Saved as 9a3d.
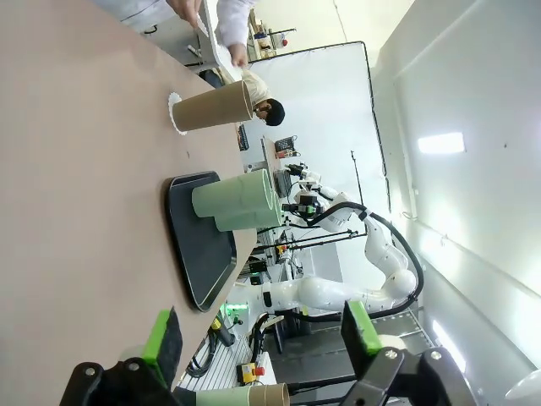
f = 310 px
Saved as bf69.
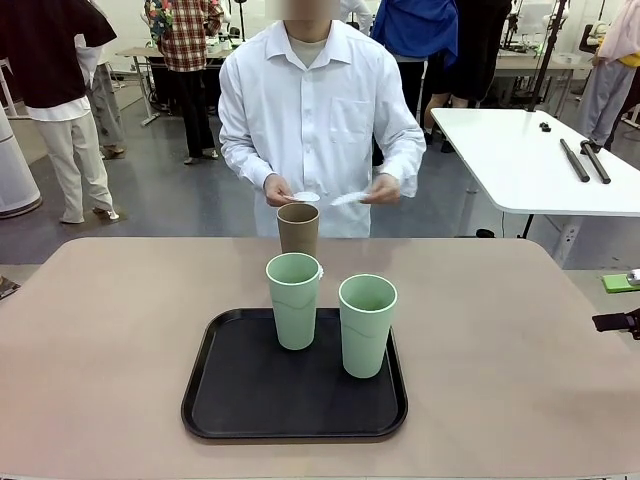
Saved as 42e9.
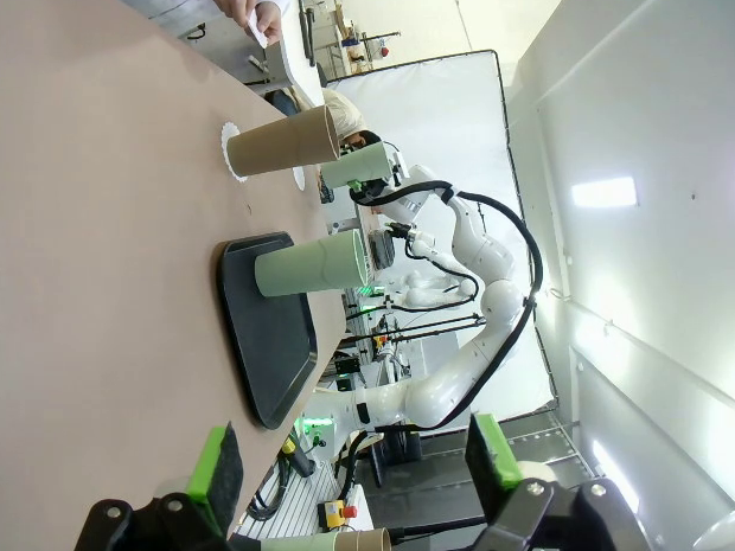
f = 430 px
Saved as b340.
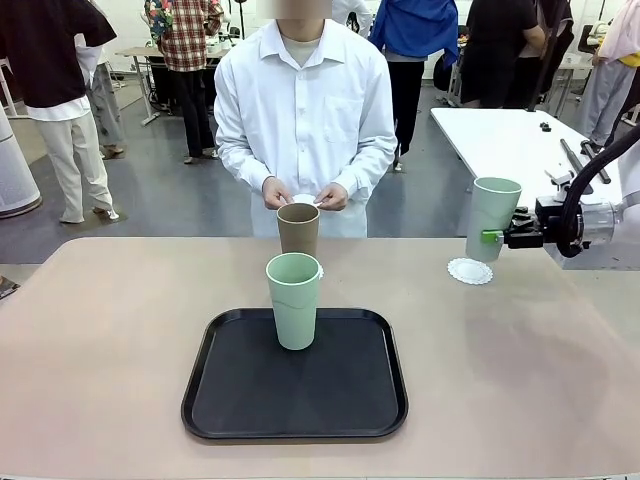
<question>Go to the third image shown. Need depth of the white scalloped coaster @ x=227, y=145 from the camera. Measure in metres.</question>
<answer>The camera depth at the white scalloped coaster @ x=227, y=145 is 0.60m.</answer>
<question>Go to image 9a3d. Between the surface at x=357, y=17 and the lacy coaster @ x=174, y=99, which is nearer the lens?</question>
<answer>When the lacy coaster @ x=174, y=99 and the surface at x=357, y=17 are compared by distance to the camera, the closer is the lacy coaster @ x=174, y=99.</answer>
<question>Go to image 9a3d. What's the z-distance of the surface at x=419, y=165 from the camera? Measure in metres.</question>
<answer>The camera sees the surface at x=419, y=165 at a depth of 3.63m.</answer>
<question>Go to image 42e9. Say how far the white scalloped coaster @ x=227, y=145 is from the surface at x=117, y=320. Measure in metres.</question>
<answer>The vector from the white scalloped coaster @ x=227, y=145 to the surface at x=117, y=320 has a length of 0.37m.</answer>
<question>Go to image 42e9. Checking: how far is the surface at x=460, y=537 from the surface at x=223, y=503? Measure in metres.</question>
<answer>Measured point to point, the surface at x=460, y=537 and the surface at x=223, y=503 are 3.90m apart.</answer>
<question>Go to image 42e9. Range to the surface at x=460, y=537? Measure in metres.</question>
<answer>Looking through the camera, the surface at x=460, y=537 is about 3.19m away.</answer>
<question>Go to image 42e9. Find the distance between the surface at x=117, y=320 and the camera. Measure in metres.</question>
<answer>Looking through the camera, the surface at x=117, y=320 is about 0.31m away.</answer>
